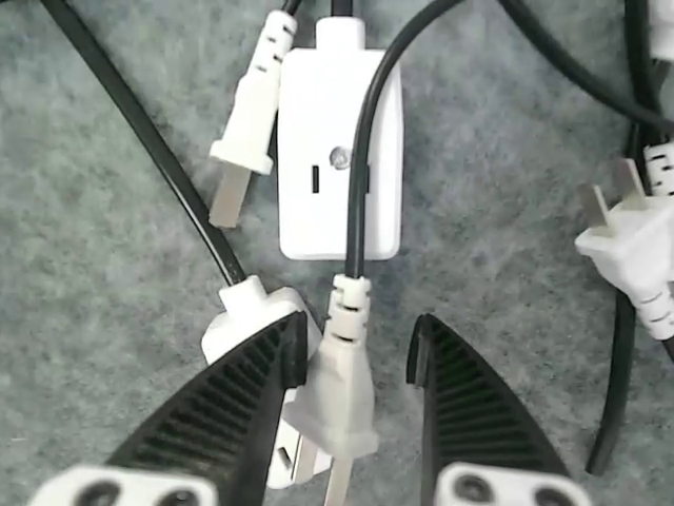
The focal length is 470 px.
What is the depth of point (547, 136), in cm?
13.3
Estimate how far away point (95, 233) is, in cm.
13.0
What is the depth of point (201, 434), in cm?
8.6
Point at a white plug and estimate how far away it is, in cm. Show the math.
Position in the image: (331, 411)
Edge pixels: (297, 392), (373, 388)
Size in pixels = sqrt((373 - 297)^2 + (392 - 388)^2) = 76 px
Real size: about 1.9 cm
Depth = focal length * real size / size in pixels = 470 * 1.9 / 76 = 11.8 cm
